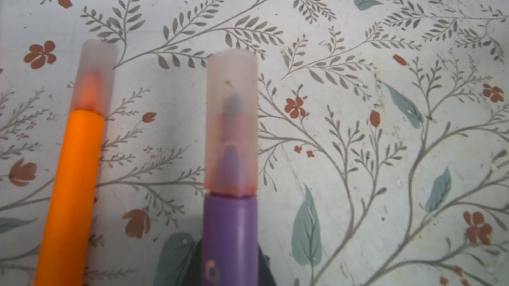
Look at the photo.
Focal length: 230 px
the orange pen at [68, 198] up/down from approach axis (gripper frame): 22mm up
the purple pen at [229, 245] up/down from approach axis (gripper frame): 37mm up
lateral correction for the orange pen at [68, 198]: 61mm to the left
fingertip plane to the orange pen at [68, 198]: 7mm
